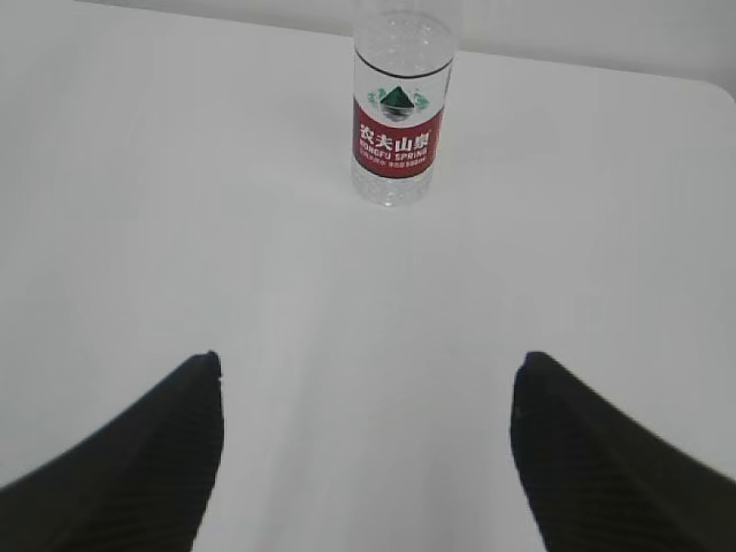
If I'm looking through this camera, how far away is pixel x=96, y=452?
a: 5.0 centimeters b: 3.1 centimeters c: 7.9 centimeters d: 12.6 centimeters
c
So how far away from us is pixel x=99, y=282 in this picture?
a: 38.6 centimeters b: 83.0 centimeters
a
quick q: pixel x=247, y=196 under 20 centimeters from the cam?
a: Yes b: No
b
Next: pixel x=201, y=163 or pixel x=306, y=389, which is closer to the camera?
a: pixel x=201, y=163 b: pixel x=306, y=389
b
Which is further off, pixel x=604, y=389 or pixel x=215, y=231?
a: pixel x=215, y=231 b: pixel x=604, y=389
a
